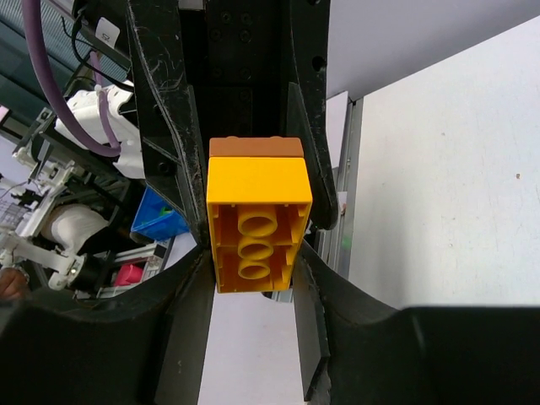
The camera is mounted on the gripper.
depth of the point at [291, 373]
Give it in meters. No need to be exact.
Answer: About 0.44 m
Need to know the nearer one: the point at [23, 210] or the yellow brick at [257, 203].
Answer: The yellow brick at [257, 203]
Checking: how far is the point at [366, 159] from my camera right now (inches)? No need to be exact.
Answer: About 21 in
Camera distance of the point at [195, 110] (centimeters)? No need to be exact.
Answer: About 14 cm
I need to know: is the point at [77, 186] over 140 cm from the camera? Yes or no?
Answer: Yes
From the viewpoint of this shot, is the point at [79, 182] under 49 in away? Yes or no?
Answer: No
